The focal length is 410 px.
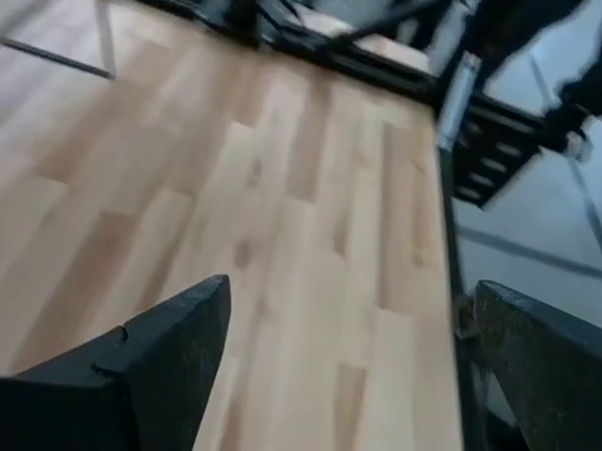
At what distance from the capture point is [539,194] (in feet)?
7.233

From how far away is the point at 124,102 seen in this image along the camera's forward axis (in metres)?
0.526

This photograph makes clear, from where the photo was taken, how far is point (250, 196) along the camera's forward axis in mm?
492

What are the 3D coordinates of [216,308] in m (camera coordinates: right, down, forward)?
(-0.019, 0.019, 0.094)

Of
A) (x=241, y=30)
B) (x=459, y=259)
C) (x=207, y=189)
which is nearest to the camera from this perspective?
(x=207, y=189)

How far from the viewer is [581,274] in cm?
191.0

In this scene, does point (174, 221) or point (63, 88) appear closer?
point (174, 221)

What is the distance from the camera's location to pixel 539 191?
2229 mm

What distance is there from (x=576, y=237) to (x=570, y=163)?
0.675 metres

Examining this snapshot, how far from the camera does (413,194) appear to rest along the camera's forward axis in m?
0.573

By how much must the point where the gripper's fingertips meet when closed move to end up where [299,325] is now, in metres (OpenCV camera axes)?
(-0.017, 0.081, 0.303)

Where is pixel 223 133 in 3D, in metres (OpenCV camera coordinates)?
(-0.101, -0.121, 0.542)

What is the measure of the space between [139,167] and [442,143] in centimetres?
46.1

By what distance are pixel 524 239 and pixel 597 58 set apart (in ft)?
4.842

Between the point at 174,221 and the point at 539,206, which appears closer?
the point at 174,221

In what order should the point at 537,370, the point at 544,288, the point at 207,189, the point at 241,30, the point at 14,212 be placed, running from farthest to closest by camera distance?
1. the point at 544,288
2. the point at 241,30
3. the point at 207,189
4. the point at 14,212
5. the point at 537,370

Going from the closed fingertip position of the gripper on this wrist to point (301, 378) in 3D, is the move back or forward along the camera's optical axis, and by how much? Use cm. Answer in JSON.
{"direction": "forward", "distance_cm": 27.2}

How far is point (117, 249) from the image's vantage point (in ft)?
1.340

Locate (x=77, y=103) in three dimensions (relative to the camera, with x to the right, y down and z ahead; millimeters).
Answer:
(-271, -148, 505)

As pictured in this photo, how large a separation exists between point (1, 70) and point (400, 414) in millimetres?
595

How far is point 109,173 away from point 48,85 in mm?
156

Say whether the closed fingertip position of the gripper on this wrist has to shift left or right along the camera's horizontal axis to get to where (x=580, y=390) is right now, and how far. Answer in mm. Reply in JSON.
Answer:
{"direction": "right", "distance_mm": 32}

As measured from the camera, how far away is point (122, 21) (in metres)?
0.620

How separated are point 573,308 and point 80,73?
2.030 m

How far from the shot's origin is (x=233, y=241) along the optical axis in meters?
0.450

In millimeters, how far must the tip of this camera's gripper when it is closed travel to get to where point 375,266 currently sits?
380

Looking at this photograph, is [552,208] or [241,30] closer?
[241,30]
